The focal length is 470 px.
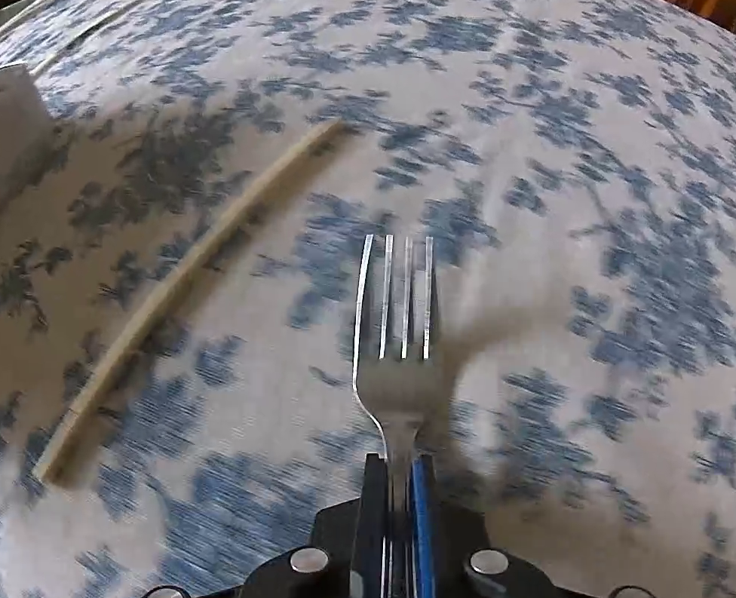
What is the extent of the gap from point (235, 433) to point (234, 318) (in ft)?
0.13

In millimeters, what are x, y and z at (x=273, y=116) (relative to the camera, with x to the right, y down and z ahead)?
(-47, -91, 214)

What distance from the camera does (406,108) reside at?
213mm

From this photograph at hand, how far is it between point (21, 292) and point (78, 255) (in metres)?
0.03

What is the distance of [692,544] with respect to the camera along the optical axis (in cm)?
10.4

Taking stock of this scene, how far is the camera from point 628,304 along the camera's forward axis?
151 mm

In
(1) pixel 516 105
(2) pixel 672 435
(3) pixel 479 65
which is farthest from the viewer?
(3) pixel 479 65

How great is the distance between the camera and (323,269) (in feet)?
0.53

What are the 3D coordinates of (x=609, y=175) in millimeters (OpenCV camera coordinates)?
(110, -60, 189)

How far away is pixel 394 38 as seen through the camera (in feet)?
0.85

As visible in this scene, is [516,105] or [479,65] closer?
[516,105]

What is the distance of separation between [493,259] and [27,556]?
19.7 centimetres

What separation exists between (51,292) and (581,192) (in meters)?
0.23

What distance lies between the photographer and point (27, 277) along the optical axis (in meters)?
0.17

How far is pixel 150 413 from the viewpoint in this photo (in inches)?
5.29

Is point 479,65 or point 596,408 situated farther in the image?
point 479,65

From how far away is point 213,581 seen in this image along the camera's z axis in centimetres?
10.7

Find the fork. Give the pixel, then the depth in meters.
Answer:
[397, 331], 0.145 meters
